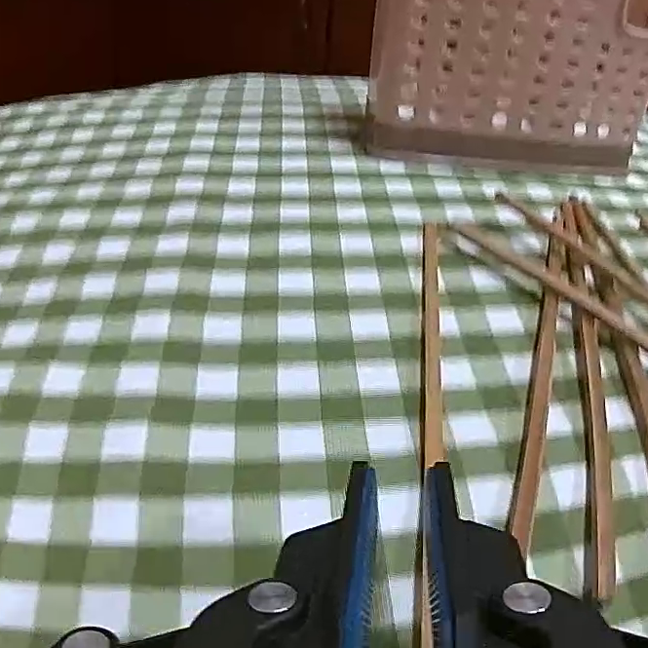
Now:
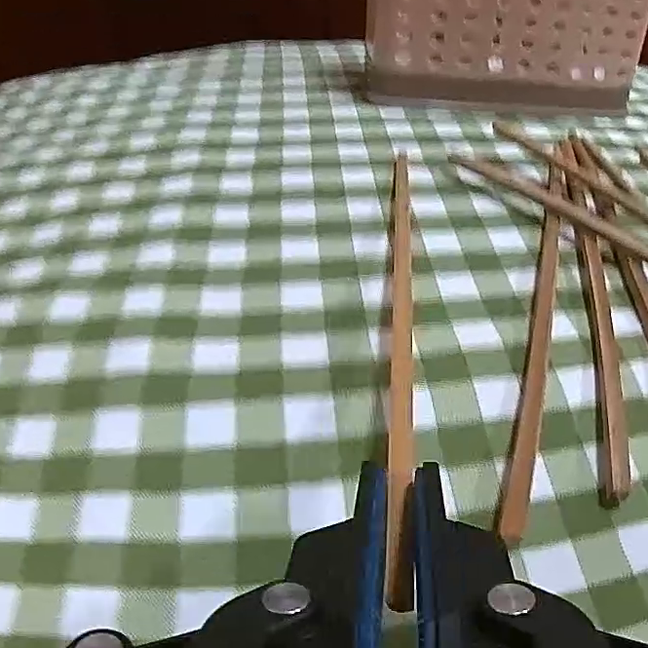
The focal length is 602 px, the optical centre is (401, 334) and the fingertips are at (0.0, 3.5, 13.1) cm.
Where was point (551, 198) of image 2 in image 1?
[549, 275]
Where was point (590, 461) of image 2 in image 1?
[577, 564]
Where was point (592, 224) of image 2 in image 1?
[590, 306]
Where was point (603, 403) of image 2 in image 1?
[593, 501]
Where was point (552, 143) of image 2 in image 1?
[553, 207]
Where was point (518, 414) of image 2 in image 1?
[511, 510]
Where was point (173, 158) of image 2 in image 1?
[169, 211]
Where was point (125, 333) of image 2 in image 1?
[121, 412]
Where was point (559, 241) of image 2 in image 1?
[557, 321]
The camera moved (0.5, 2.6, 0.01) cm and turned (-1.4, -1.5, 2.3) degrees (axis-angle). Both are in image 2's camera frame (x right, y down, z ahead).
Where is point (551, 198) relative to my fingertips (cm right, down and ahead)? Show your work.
Same point in image 1: (549, 275)
Lens distortion: too large to triangulate
Estimated depth ≈ 25.6 cm
Right of the camera ≈ 6.6 cm
Down from the camera ≈ -6.0 cm
From the fingertips = (right, down, depth) - fingertips = (6.6, -6.0, 25.6) - (0.0, 3.5, 13.1) = (6.6, -9.5, 12.5) cm
Between the fingers? no
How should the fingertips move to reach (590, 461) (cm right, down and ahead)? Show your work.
Same point in image 1: (577, 564)
Lens distortion: too large to triangulate
Estimated depth ≈ 16.8 cm
Right of the camera ≈ 5.5 cm
Down from the camera ≈ 3.7 cm
From the fingertips = (right, down, depth) - fingertips = (5.5, 3.7, 16.8) - (0.0, 3.5, 13.1) = (5.5, 0.2, 3.7) cm
Between the fingers? no
